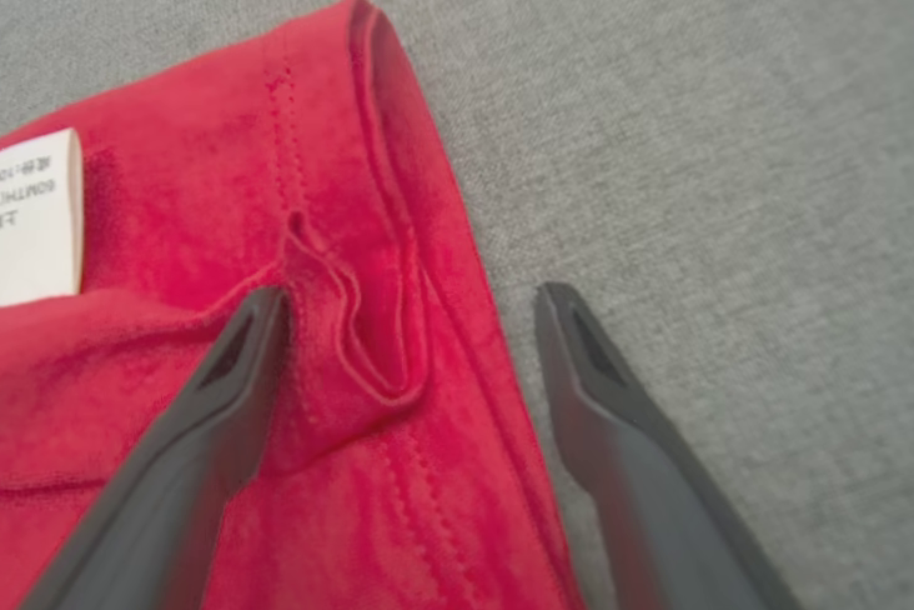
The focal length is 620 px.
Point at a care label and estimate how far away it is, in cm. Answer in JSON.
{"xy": [11, 245], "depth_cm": 10.9}
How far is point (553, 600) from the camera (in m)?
0.074
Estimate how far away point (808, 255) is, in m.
0.084
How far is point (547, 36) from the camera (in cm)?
11.7
